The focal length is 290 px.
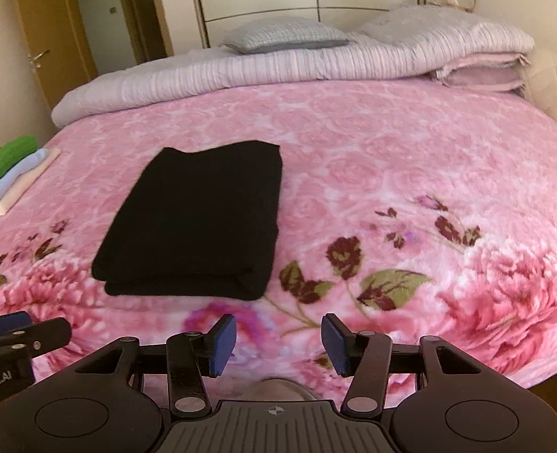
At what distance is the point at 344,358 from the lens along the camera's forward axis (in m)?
0.084

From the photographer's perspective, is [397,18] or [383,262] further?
[397,18]

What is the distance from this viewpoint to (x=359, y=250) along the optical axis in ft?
1.038

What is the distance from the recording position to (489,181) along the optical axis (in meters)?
0.399

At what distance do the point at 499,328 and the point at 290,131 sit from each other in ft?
1.719

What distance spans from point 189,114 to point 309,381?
76.0cm

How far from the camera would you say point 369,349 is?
7.8 centimetres

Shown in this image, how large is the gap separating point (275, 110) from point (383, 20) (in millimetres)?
996

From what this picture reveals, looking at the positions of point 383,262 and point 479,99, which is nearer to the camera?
point 383,262

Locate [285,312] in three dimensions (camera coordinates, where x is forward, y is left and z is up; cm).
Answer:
(27.2, -0.7, -8.2)

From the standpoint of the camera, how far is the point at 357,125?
594 millimetres

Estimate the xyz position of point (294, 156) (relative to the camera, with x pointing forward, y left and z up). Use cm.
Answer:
(50.8, -2.9, 12.5)

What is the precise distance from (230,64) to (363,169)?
65.4cm

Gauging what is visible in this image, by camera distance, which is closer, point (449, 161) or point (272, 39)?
point (449, 161)

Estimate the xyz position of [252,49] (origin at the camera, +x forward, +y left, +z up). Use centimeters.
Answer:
(83.4, 8.3, 58.5)

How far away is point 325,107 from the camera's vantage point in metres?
0.692

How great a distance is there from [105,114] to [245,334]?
3.540ft

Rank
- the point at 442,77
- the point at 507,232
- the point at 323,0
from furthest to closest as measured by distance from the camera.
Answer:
1. the point at 323,0
2. the point at 442,77
3. the point at 507,232

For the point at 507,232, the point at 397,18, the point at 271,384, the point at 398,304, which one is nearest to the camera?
the point at 271,384

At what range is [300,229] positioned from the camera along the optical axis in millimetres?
354

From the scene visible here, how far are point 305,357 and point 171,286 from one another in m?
0.155

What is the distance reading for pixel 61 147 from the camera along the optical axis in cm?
78.7

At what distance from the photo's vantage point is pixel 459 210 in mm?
347
